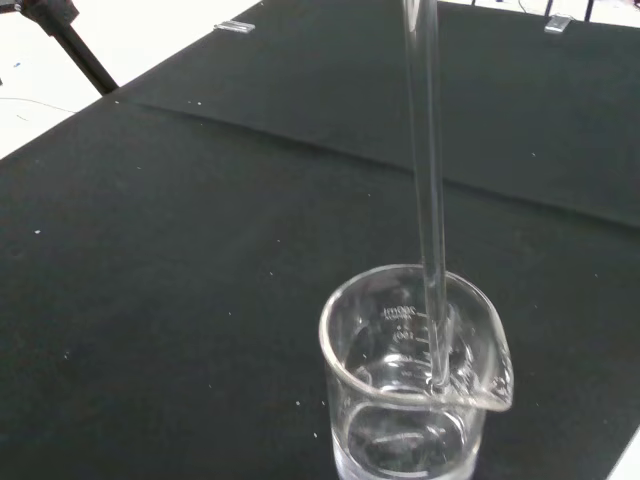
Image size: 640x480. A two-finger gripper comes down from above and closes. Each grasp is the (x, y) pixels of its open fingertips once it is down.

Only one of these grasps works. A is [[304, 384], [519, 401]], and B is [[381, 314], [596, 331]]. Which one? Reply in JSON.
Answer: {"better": "A", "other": "finger_hits_object"}

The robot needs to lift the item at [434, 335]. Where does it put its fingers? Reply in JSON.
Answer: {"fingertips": [[297, 366], [527, 383]]}

